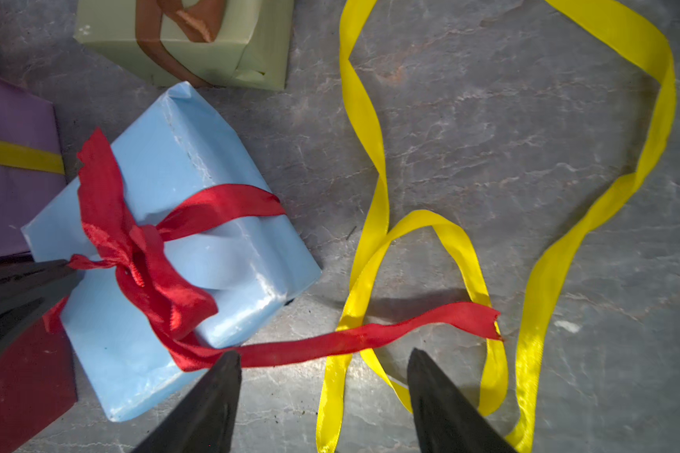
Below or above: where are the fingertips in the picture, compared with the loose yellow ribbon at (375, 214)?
below

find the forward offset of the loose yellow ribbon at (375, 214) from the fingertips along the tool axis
4.7 inches

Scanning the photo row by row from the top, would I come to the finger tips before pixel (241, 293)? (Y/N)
N

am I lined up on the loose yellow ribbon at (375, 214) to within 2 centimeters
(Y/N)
N

